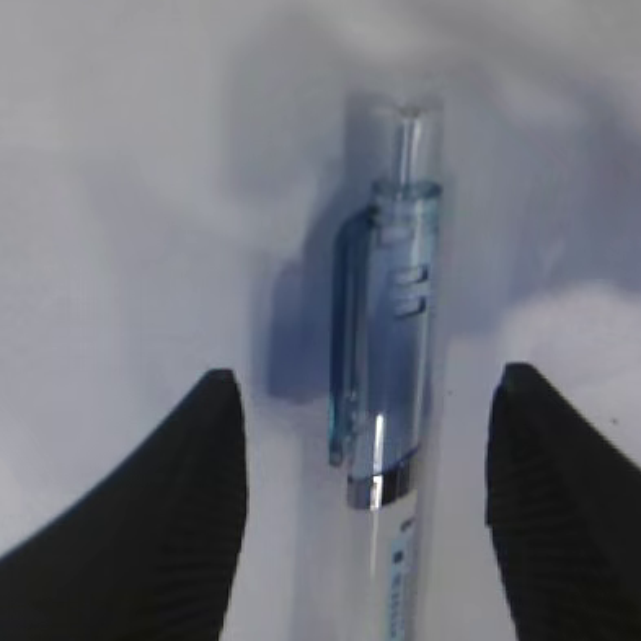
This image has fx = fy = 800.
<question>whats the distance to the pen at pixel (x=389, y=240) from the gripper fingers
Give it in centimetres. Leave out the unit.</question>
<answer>2.3</answer>
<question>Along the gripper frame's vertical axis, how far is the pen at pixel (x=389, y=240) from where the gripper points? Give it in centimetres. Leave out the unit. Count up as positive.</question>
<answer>2.1</answer>
